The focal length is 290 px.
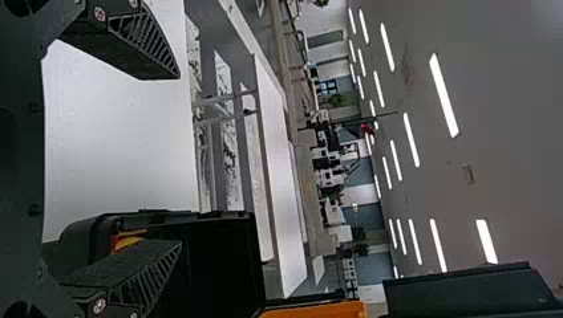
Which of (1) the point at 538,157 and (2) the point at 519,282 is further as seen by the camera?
(1) the point at 538,157

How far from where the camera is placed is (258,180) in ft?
12.036

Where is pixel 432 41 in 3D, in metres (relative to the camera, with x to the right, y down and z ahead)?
(2.199, -1.752, 4.311)

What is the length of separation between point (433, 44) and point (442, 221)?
119.78 inches

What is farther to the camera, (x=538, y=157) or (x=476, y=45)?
(x=476, y=45)

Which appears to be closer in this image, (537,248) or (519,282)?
(519,282)

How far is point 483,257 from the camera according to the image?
3.813m

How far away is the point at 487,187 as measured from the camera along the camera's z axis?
11.236 ft

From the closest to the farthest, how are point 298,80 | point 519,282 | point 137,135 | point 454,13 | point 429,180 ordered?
point 137,135, point 519,282, point 454,13, point 429,180, point 298,80

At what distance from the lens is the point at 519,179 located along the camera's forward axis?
279.3cm

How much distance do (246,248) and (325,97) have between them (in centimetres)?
846.0

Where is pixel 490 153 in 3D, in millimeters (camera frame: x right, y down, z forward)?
(2314, -54, 3236)

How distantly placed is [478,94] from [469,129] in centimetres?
51.4

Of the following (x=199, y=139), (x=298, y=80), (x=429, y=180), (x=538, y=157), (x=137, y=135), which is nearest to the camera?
(x=137, y=135)

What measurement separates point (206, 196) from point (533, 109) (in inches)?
112.11

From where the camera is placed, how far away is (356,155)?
9.019 m

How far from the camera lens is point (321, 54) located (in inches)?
326.89

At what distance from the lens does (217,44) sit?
10.047ft

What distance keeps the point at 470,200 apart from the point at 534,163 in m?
1.505

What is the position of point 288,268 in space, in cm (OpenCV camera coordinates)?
(1.3, 51.8, 134.4)

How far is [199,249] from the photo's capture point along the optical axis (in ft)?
1.830

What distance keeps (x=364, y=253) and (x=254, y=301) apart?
968.3cm

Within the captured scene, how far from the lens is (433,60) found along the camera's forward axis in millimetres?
4252
